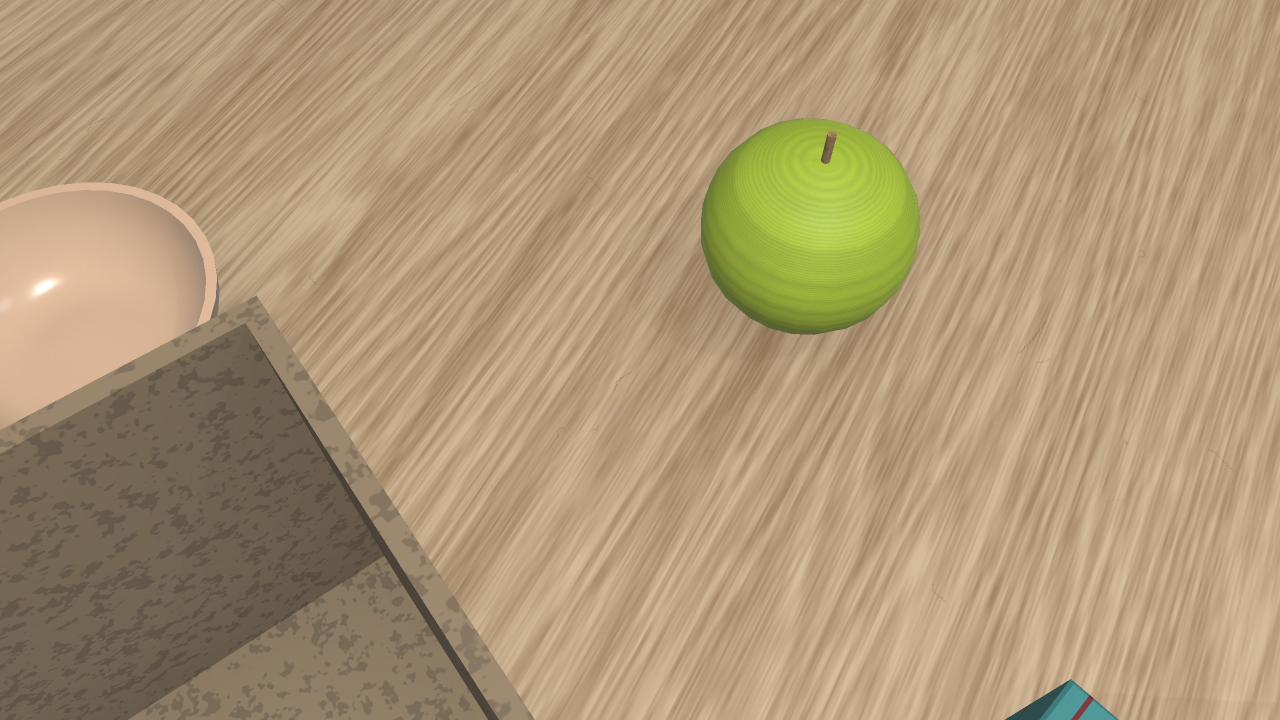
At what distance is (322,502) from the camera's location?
0.233 meters

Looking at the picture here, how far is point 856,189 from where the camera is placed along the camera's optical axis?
0.271 m

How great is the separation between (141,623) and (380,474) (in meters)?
0.079

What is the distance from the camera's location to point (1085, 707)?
0.191m

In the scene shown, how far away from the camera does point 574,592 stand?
0.272 meters

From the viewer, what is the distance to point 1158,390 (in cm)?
30.7

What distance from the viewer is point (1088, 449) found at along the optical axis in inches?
11.66

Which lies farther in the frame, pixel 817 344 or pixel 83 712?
pixel 817 344

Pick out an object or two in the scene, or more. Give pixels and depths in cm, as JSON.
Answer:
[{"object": "bowl", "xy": [93, 287], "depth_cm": 31.4}]

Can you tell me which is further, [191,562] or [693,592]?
[693,592]

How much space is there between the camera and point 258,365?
0.183 m

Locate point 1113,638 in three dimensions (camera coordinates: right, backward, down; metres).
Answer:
(0.125, -0.268, 0.074)

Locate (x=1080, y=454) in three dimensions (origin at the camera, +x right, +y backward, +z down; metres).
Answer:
(0.128, -0.295, 0.028)

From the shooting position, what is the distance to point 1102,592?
10.81 inches

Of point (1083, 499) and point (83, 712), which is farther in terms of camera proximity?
point (1083, 499)

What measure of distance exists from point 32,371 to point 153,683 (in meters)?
0.111

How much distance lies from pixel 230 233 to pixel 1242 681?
323mm

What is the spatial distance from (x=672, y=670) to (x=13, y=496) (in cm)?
15.7
